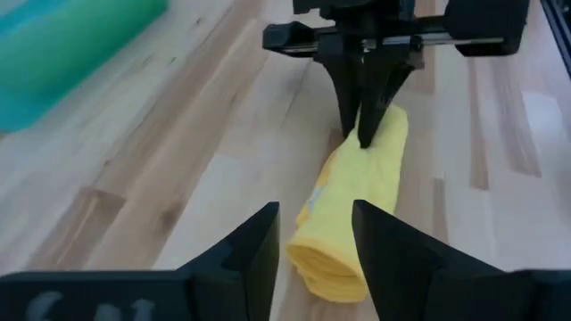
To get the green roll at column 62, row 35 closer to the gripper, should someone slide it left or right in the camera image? Right
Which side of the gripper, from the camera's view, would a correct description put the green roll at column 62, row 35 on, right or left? Left
